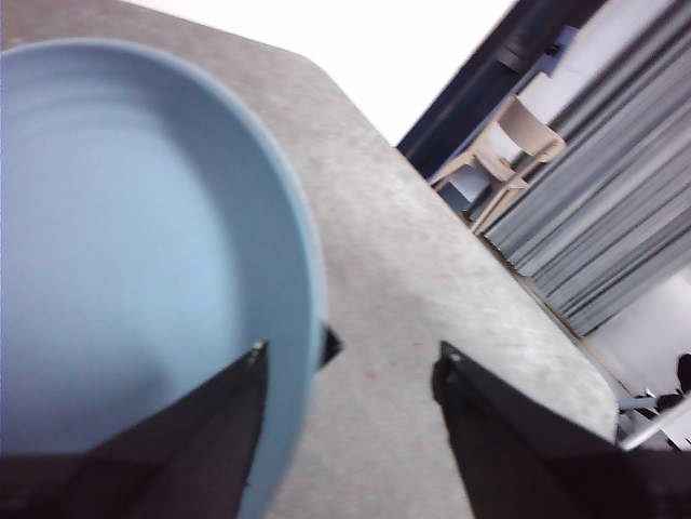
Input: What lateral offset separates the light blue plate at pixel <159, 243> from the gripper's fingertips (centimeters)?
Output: Probably 8.6cm to the left.
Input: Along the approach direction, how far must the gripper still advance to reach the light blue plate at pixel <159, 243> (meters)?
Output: That'd be 0.091m.
